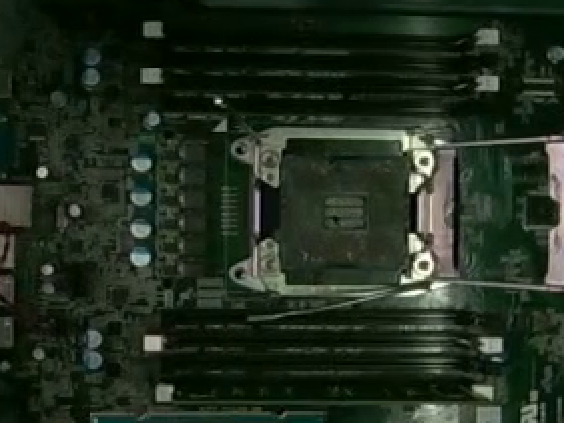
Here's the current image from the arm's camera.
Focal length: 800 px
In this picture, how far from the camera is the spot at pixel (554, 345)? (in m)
Approximately 0.388 meters.
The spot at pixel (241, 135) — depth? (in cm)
Approximately 36.0 centimeters.
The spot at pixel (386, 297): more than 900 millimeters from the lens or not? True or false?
False.
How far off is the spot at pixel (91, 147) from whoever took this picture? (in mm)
Approximately 348 millimeters.
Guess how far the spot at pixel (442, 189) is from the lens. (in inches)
Approximately 14.5 inches.
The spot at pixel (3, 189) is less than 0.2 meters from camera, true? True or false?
False.
